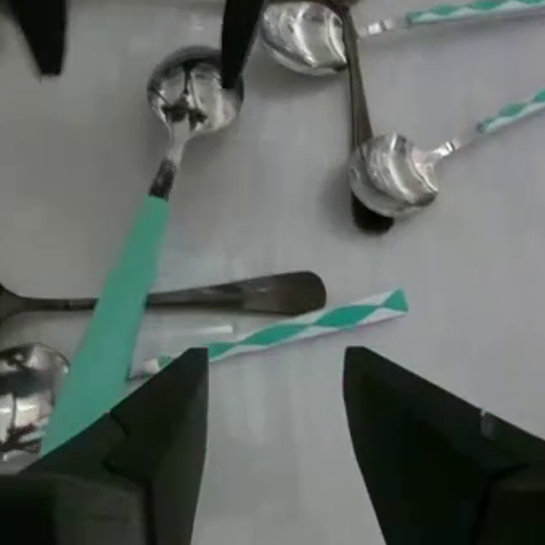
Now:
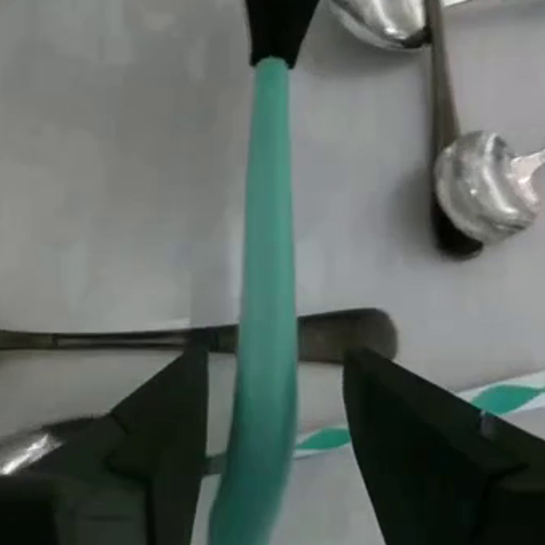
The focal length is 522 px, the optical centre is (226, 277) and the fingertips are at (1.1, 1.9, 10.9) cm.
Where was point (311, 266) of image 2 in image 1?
[257, 240]
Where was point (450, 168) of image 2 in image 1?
[362, 162]
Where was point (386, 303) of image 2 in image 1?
[317, 267]
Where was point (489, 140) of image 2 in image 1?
[393, 138]
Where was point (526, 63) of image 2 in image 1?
[429, 77]
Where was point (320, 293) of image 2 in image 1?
[265, 260]
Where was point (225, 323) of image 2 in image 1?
[194, 286]
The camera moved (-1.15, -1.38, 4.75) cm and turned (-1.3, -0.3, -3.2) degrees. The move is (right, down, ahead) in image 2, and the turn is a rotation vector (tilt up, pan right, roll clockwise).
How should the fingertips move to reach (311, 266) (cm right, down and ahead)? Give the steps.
Same point in image 1: (257, 240)
Lens distortion: small
Without the rotation = (257, 240) rotated by (1.3, 0.3, 3.2) degrees = (262, 230)
Parallax in x = 262 - 311 = -49 px
Pixels from centre = 262 - 226 = 36 px
Depth = (focal length * move right - pixels from centre * move ahead) / parallax = (522 * (-1.15) - 36 * 4.75) / (-49) = (-600.3 - 171) / (-49) = -771.3 / (-49) = 15.7 cm
Right of the camera = (x - centre x) * depth / focal length = (311 - 226) * 15.7 / 522 = 2.6 cm
Down from the camera = (y - centre y) * depth / focal length = (266 - 277) * 15.7 / 522 = -0.3 cm
Offset = (right, down, depth) - fingertips = (2.6, -0.3, 15.7) - (1.1, 1.9, 10.9) = (1.5, -2.2, 4.8) cm
Would the fingertips close on that exact spot? no
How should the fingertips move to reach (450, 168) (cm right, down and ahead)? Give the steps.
Same point in image 1: (362, 162)
Lens distortion: small
Without the rotation = (362, 162) rotated by (1.3, 0.3, 3.2) degrees = (372, 157)
Parallax in x = 372 - 450 = -78 px
Pixels from centre = 372 - 226 = 146 px
Depth = (focal length * move right - pixels from centre * move ahead) / parallax = (522 * (-1.15) - 146 * 4.75) / (-78) = (-600.3 - 693.5) / (-78) = -1293.8 / (-78) = 16.6 cm
Right of the camera = (x - centre x) * depth / focal length = (450 - 226) * 16.6 / 522 = 7.1 cm
Down from the camera = (y - centre y) * depth / focal length = (168 - 277) * 16.6 / 522 = -3.5 cm
Offset = (right, down, depth) - fingertips = (7.1, -3.5, 16.6) - (1.1, 1.9, 10.9) = (6.0, -5.4, 5.7) cm
Would the fingertips close on that exact spot? no
